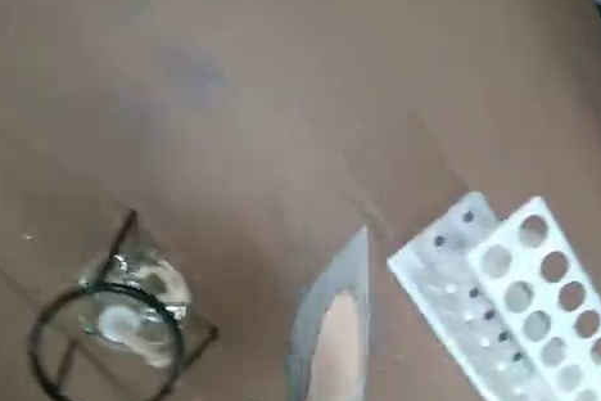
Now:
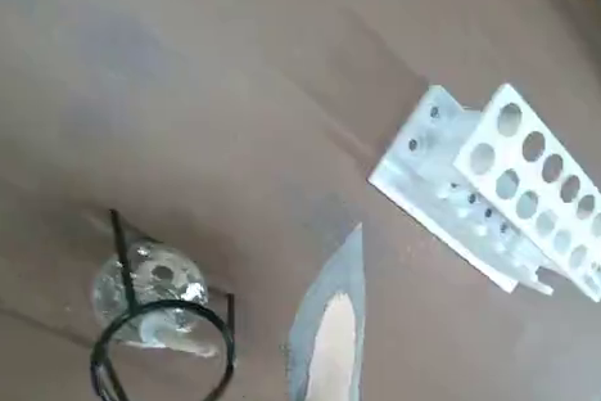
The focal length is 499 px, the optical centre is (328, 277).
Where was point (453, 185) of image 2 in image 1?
[472, 293]
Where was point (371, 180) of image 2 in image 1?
[389, 261]
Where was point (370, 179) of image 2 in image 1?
[388, 260]
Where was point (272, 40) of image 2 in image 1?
[329, 104]
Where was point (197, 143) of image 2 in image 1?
[230, 172]
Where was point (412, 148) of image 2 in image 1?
[438, 244]
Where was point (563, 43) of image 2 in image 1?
out of view
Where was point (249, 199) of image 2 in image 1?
[263, 241]
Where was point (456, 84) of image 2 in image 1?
[497, 196]
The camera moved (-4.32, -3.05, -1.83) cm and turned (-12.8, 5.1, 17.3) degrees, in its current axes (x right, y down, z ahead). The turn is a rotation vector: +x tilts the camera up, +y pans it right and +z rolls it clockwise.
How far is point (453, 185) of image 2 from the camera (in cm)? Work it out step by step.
In image 1: (472, 293)
Lens distortion: small
Without the rotation = (472, 293) rotated by (12.8, -5.1, -17.3) degrees = (410, 145)
Disparity in x = 410 − 453 = -43 px
Pixels from centre = 410 − 328 = 82 px
Depth = (focal length × move right − pixels from centre × move ahead) ÷ disparity = (499 × (-4.32) − 82 × (-1.83)) ÷ (-43) = (-2155.68 − (-150.06)) ÷ (-43) = -2005.62 ÷ (-43) = 46.6 cm
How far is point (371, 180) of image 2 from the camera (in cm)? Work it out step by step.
In image 1: (389, 261)
Lens distortion: small
Without the rotation = (389, 261) rotated by (12.8, -5.1, -17.3) degrees = (321, 137)
Disparity in x = 321 − 371 = -50 px
Pixels from centre = 321 − 328 = -7 px
Depth = (focal length × move right − pixels from centre × move ahead) ÷ disparity = (499 × (-4.32) − (-7) × (-1.83)) ÷ (-50) = (-2155.68 − 12.81) ÷ (-50) = -2168.49 ÷ (-50) = 43.4 cm
